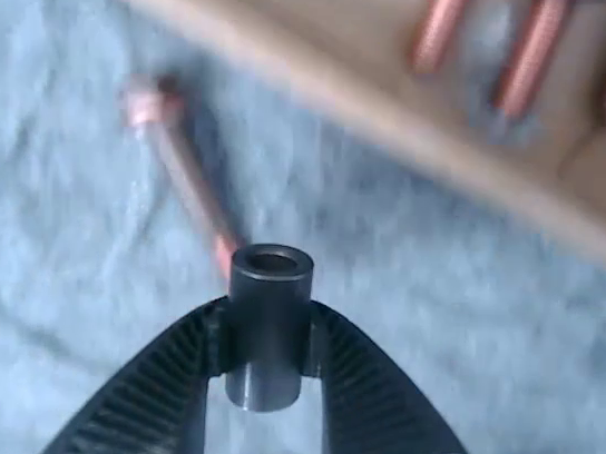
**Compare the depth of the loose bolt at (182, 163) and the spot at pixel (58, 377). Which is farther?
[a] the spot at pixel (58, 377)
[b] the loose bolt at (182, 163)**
[a]

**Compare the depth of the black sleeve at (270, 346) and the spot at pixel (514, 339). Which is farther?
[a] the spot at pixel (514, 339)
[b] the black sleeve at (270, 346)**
[a]

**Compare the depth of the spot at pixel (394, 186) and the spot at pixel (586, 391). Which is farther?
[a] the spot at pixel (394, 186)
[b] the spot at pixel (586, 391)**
[b]

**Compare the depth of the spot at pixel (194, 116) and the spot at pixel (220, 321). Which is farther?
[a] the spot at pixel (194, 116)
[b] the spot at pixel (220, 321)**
[a]

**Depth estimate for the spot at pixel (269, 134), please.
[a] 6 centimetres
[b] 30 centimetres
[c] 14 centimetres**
[c]

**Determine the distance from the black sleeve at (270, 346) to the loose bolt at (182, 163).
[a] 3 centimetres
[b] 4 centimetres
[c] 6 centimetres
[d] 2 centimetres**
[c]

